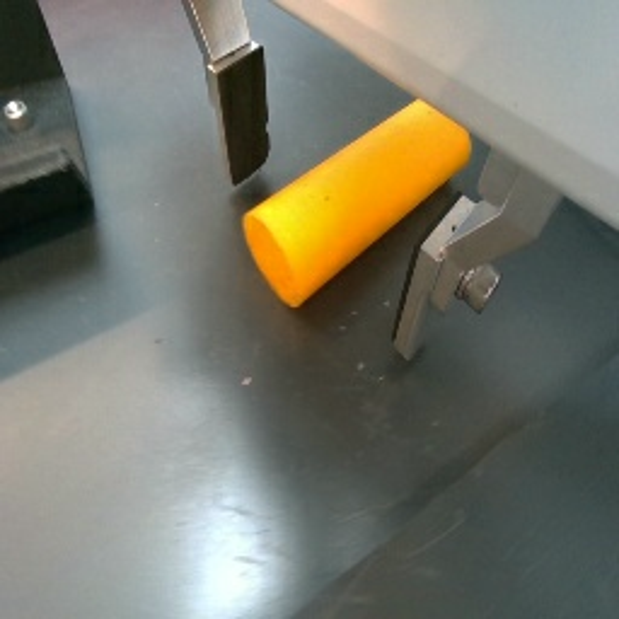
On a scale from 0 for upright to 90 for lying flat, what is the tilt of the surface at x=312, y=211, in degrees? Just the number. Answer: 82
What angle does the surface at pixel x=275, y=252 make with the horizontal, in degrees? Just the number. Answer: 88
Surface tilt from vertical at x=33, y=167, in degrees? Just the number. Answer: 62
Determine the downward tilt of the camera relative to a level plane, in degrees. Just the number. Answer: 54
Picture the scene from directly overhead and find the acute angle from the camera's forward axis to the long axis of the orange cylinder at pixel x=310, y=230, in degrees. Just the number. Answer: 49
